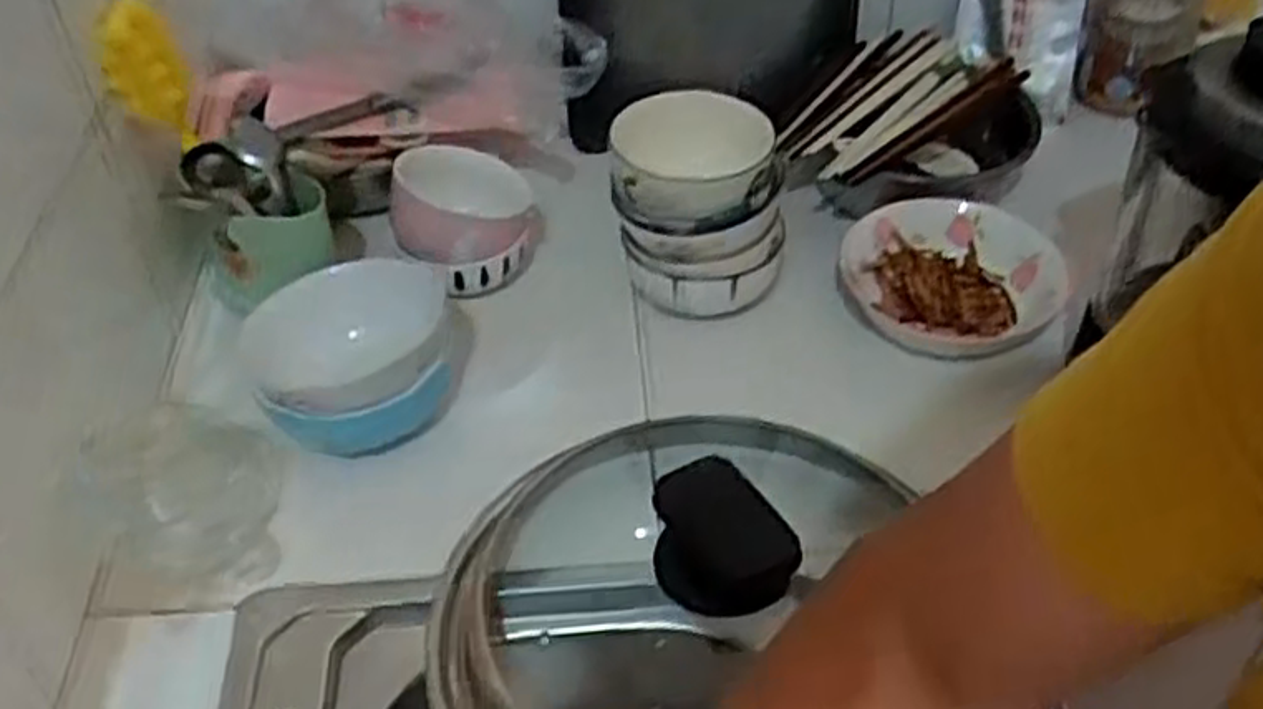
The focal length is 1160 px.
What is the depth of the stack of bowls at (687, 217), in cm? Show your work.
Opposite edges: (697, 88), (697, 318)
Real span ≈ 17.5 cm
Apparent span = 318 − 88 = 230 px
Distance from the camera = focal length × real span / apparent span = 1160 × 17.5 / 230 = 88.3 cm
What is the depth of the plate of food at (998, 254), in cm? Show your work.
Opposite edges: (839, 278), (1069, 278)
Real span ≈ 17.9 cm
Apparent span = 1069 − 839 = 230 px
Distance from the camera = focal length × real span / apparent span = 1160 × 17.9 / 230 = 90.3 cm
